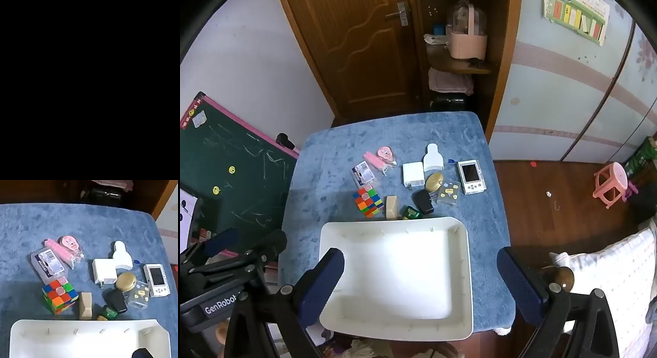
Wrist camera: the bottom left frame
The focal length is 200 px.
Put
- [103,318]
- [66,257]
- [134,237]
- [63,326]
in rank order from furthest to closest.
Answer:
[134,237]
[66,257]
[103,318]
[63,326]

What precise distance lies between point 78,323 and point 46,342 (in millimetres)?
94

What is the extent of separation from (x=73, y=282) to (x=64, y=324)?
141 mm

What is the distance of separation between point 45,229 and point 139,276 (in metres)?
0.288

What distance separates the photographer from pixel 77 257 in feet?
1.580

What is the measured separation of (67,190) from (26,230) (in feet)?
3.726

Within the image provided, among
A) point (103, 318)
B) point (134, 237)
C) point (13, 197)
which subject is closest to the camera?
point (103, 318)

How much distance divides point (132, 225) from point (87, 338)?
381mm

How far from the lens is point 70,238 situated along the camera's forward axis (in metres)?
0.510

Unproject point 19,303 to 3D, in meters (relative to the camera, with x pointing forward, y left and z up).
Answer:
(0.415, 0.156, -0.076)

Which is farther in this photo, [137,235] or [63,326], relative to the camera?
[137,235]

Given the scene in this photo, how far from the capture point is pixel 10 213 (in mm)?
542

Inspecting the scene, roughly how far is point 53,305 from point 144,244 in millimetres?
343

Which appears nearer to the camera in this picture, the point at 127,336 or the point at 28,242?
the point at 127,336

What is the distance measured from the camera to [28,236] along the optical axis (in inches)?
20.05

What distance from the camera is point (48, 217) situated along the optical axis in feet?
1.827

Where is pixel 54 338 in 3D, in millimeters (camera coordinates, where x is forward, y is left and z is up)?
(390, 70, -148)

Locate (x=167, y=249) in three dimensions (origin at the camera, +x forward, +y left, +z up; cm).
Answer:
(127.2, -54.9, 14.5)

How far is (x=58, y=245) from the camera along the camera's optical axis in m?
0.488

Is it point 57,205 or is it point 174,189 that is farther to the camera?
point 174,189

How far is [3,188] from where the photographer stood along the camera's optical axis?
140.2 cm

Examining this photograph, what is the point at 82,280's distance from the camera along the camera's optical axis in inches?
18.66

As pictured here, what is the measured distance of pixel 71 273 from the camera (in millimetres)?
478
